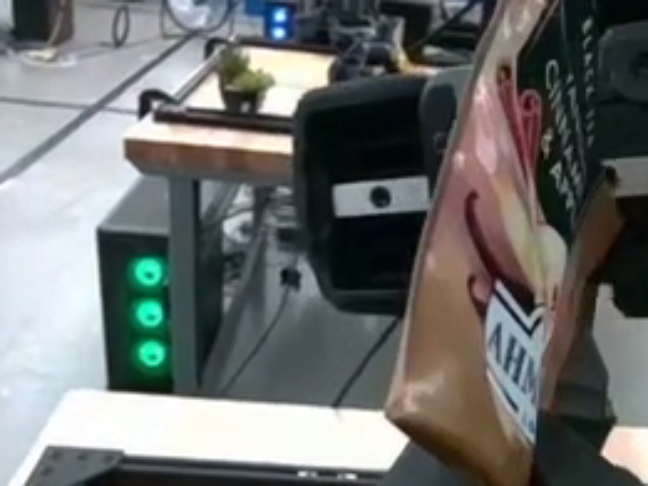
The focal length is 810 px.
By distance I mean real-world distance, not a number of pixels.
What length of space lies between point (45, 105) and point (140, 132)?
3.34 m

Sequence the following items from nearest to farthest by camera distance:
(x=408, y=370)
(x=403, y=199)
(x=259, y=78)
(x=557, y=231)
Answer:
(x=408, y=370)
(x=557, y=231)
(x=403, y=199)
(x=259, y=78)

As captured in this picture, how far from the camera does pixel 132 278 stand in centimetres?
207.6

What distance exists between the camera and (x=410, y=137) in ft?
0.73

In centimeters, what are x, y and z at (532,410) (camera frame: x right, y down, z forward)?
(2.3, 1.9, 8.6)

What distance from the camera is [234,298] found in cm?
236.9

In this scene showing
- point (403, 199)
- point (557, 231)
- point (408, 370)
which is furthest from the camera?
point (403, 199)

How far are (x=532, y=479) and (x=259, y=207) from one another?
2500mm

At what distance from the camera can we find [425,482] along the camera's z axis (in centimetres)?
7.9

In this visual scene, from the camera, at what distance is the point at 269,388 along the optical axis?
2129 mm

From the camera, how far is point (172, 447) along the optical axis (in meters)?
0.69

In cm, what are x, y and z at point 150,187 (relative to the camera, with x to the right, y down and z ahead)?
(-47.4, -15.1, 236.5)

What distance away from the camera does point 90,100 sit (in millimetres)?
4865

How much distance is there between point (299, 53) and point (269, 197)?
680mm

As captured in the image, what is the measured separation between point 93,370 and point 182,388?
375 mm

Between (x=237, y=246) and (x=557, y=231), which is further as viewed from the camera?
(x=237, y=246)

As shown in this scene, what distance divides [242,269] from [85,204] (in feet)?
4.04

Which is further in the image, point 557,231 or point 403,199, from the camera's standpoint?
point 403,199

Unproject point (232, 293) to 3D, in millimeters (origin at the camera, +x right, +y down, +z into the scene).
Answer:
(-257, 151, 2388)

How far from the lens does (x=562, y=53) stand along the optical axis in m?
0.10

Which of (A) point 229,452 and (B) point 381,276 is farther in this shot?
(A) point 229,452

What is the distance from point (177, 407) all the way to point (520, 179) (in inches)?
27.17

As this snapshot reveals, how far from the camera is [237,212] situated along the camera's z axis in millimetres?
2540
